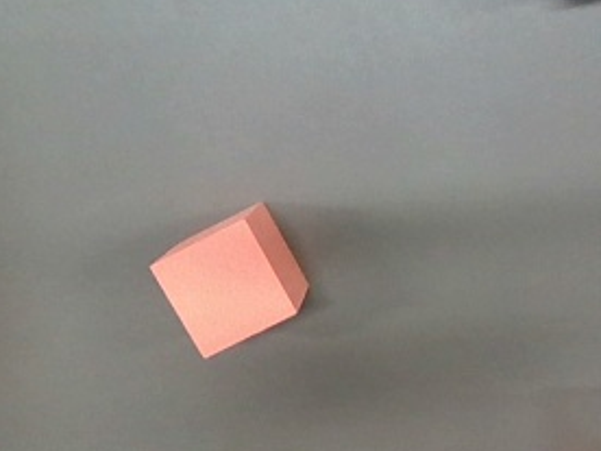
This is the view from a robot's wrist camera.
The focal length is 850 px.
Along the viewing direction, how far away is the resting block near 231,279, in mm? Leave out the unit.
460
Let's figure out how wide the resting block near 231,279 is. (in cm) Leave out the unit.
7.5
